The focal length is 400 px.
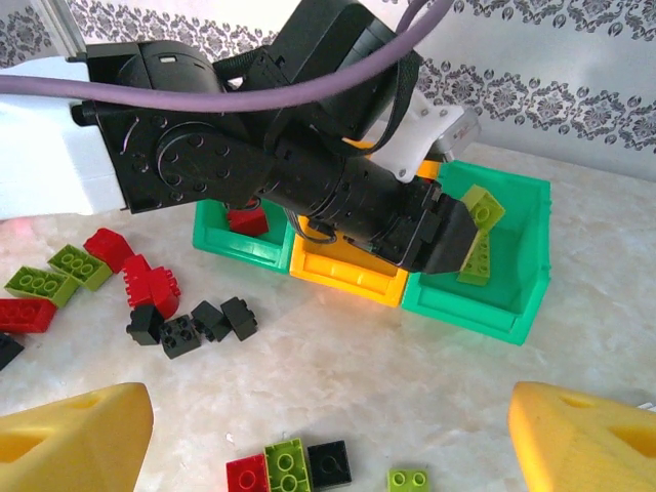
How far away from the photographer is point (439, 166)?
0.459m

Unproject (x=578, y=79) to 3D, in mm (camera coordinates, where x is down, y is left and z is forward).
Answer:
(-216, -317, 505)

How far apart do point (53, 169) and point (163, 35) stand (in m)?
0.668

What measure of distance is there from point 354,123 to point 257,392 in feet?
0.899

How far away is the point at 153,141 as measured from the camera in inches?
6.99

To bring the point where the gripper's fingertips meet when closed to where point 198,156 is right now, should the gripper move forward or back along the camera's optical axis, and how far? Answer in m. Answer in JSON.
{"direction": "forward", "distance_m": 0.092}

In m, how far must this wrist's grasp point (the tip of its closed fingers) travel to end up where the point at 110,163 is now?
0.147

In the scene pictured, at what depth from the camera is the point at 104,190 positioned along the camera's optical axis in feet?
0.603

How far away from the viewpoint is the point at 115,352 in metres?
0.413

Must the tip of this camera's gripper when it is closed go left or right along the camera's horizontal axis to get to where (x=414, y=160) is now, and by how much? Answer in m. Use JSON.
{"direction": "right", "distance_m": 0.061}

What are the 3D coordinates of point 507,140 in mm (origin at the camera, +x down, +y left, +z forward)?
(-164, -270, 602)

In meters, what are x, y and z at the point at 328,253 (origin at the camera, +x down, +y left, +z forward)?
(0.004, 0.000, 0.472)

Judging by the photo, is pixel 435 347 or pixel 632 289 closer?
pixel 435 347

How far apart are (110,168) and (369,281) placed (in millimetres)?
279

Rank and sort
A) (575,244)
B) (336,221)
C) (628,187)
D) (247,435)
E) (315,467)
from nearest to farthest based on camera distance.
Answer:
1. (336,221)
2. (315,467)
3. (247,435)
4. (575,244)
5. (628,187)

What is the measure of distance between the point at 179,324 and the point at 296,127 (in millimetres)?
265

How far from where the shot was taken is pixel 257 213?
48.0 centimetres

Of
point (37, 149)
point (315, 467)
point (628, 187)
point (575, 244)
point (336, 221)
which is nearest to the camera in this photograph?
point (37, 149)

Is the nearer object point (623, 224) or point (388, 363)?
point (388, 363)

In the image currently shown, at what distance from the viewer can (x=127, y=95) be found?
161mm

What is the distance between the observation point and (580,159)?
577 millimetres

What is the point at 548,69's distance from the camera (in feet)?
1.672

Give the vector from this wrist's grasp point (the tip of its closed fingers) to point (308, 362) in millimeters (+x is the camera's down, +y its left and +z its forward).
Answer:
(77, 21, 309)

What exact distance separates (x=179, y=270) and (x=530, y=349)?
1.293 feet

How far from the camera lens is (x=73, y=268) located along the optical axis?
1.491 feet

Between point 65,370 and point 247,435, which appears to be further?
point 65,370

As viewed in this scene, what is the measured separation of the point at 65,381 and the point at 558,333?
501 mm
